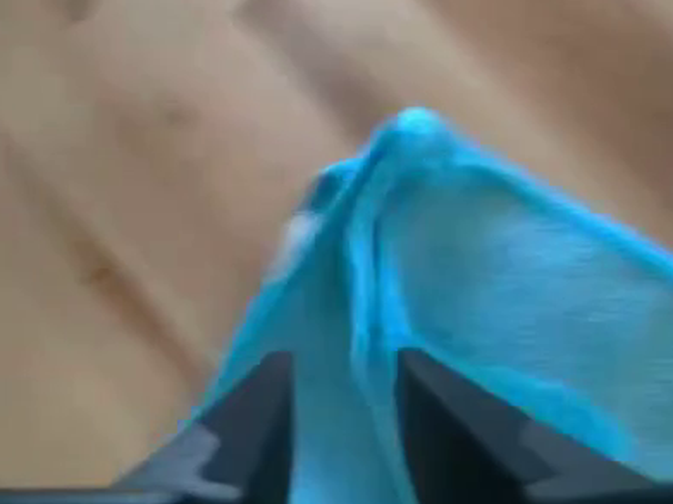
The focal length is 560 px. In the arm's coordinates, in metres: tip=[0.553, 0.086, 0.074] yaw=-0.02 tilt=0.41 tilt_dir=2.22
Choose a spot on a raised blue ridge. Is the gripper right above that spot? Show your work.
Raised blue ridge: pixel (365, 293)
Where the gripper would land: (381, 332)
Gap right in the image ≈ -0.004 m
Gap up in the image ≈ 0.012 m
Image right, in the arm's axes = (cos(yaw), sin(yaw)) = (cos(-0.02), sin(-0.02)) = (1.000, -0.020)
Image up, in the arm's axes = (-sin(yaw), cos(yaw)) = (0.020, 1.000)
Move = gap right × image right + gap up × image up = -0.004 × (1.000, -0.020) + 0.012 × (0.020, 1.000) = (-0.004, 0.012) m
Target = tip + move = (0.553, 0.086) + (-0.004, 0.012) = (0.549, 0.098) m
Distance to move = √((-0.004)² + 0.012²) = 0.013 m
Lined up (within 0.02 m)? 0.013 < 0.02, so yes
